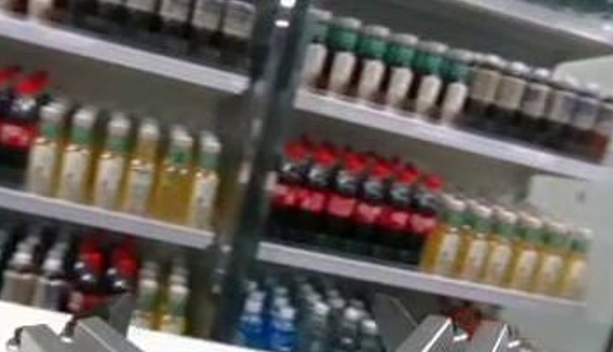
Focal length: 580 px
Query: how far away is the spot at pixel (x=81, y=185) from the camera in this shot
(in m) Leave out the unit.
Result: 1.22
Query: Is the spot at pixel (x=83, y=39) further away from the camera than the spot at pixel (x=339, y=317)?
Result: No.
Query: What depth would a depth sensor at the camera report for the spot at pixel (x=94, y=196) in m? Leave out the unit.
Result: 1.23
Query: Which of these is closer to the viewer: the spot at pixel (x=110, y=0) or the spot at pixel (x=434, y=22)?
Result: spot at pixel (x=110, y=0)
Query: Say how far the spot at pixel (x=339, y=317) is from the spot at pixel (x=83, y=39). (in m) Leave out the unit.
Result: 0.89
